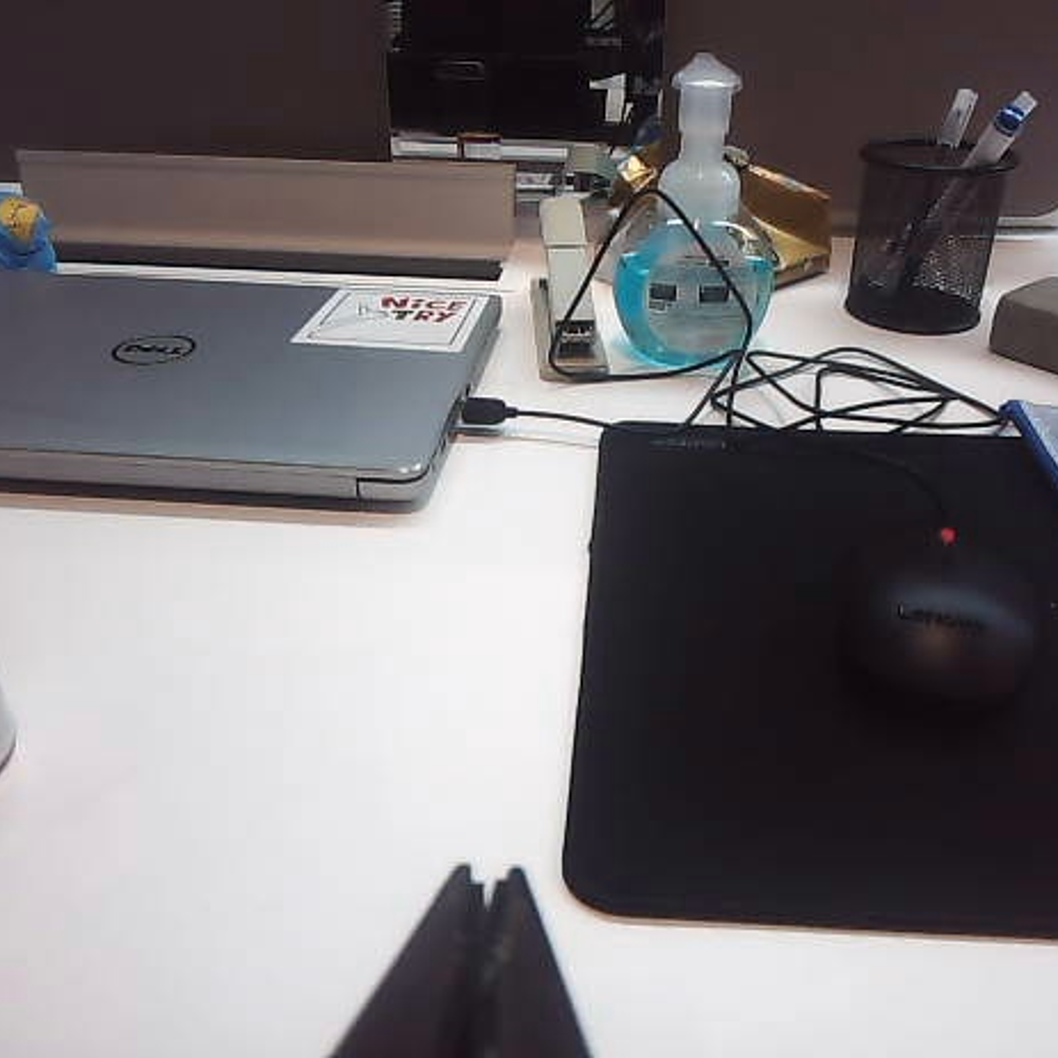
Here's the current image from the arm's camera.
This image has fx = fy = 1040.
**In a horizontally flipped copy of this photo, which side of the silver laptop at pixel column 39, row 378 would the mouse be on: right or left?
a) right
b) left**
b) left

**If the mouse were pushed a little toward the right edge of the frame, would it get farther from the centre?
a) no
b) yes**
b) yes

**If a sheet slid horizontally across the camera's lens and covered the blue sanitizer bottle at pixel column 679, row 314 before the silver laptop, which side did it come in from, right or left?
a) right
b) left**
a) right

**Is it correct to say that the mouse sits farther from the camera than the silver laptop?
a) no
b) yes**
a) no

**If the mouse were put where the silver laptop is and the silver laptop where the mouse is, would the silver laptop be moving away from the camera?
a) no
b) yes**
a) no

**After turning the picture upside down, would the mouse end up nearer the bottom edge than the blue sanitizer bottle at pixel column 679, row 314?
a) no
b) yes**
a) no

